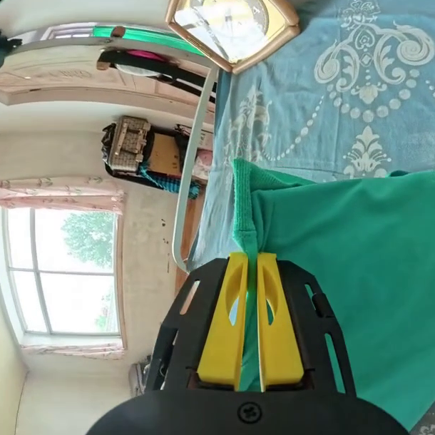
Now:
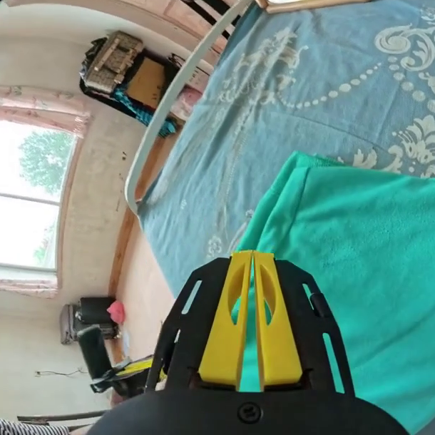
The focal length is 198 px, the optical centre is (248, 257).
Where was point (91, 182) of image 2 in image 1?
[139, 251]
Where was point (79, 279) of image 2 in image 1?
[143, 338]
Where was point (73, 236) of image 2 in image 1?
[132, 301]
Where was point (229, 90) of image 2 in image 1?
[230, 155]
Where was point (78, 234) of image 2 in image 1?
[136, 298]
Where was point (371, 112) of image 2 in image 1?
[325, 145]
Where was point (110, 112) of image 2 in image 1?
[140, 187]
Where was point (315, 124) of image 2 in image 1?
[292, 170]
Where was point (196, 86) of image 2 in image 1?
[207, 147]
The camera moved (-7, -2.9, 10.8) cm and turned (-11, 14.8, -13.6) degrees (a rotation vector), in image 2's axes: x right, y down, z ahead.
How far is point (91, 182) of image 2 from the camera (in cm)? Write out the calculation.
Match in image 1: (139, 251)
Lens distortion: too large to triangulate
Estimated depth: about 240.8 cm
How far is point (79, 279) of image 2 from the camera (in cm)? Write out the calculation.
Match in image 1: (143, 338)
Lens distortion: too large to triangulate
Estimated depth: about 301.0 cm
